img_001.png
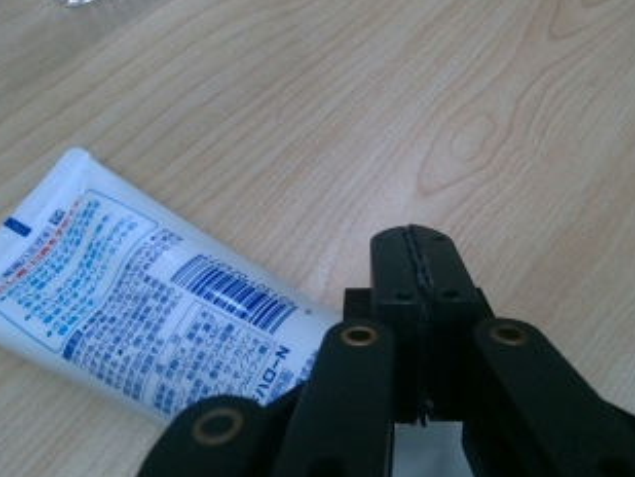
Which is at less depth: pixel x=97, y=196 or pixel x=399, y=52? pixel x=97, y=196
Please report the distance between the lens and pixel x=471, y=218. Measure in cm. 14.9 centimeters
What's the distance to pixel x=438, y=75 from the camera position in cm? 17.4 centimeters
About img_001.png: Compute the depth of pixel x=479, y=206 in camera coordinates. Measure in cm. 15.1 centimeters
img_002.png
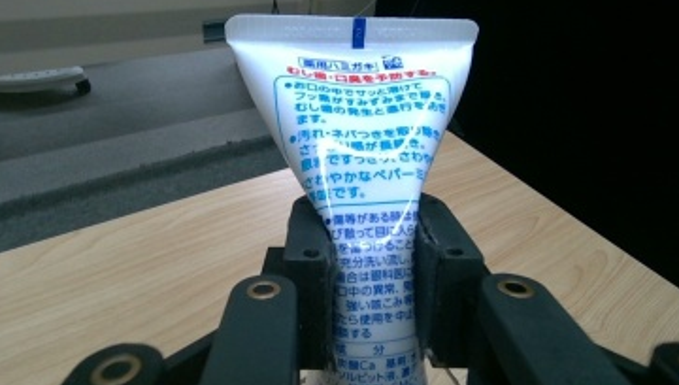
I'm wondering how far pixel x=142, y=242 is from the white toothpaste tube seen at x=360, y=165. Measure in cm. 28.7 centimeters
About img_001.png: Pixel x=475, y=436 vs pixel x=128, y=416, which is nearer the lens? pixel x=475, y=436
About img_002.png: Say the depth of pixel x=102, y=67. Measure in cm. 182.5 centimeters
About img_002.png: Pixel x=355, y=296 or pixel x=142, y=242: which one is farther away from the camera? pixel x=142, y=242
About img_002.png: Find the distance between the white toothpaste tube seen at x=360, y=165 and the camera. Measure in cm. 9.3 centimeters
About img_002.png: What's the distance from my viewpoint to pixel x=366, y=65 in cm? 10.0 centimeters
